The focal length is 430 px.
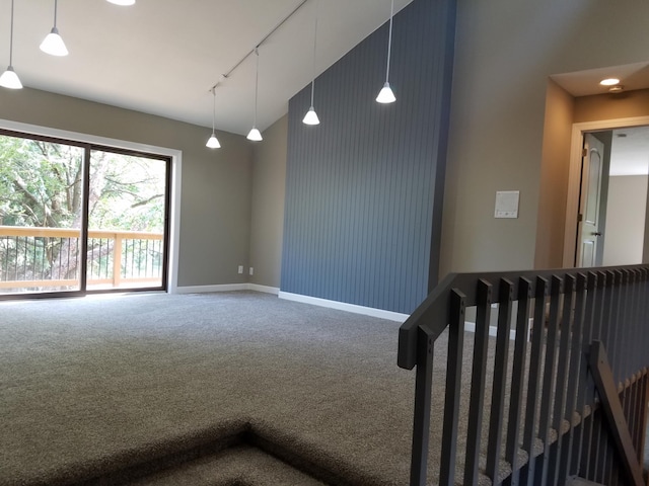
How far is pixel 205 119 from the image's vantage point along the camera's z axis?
232 inches

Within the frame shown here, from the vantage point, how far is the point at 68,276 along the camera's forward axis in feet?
17.5

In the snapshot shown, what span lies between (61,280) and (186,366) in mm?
3436

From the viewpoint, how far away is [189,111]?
18.5 ft

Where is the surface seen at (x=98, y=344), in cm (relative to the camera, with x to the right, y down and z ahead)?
(-168, 76, 319)

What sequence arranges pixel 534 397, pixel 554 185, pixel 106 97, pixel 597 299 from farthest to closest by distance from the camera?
pixel 106 97 > pixel 554 185 > pixel 597 299 > pixel 534 397

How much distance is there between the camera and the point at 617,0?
353 centimetres

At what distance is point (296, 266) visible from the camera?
573cm

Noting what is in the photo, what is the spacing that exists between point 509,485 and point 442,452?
0.76m

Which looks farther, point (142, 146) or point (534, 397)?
point (142, 146)

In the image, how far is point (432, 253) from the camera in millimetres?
4422

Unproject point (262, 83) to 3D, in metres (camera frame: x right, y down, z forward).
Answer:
(-0.78, -1.99, 5.33)

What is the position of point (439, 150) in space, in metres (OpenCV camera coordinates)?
(1.18, -0.95, 4.38)

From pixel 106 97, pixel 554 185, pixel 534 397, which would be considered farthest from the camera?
pixel 106 97

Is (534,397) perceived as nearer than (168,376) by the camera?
Yes

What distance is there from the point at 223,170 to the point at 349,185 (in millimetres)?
2141

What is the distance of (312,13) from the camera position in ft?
14.5

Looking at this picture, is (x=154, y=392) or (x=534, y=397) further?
(x=154, y=392)

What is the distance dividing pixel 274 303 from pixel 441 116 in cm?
294

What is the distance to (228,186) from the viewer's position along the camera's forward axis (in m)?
6.32

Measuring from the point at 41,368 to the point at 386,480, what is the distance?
222 centimetres

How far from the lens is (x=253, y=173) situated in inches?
261

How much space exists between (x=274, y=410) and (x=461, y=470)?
92 cm
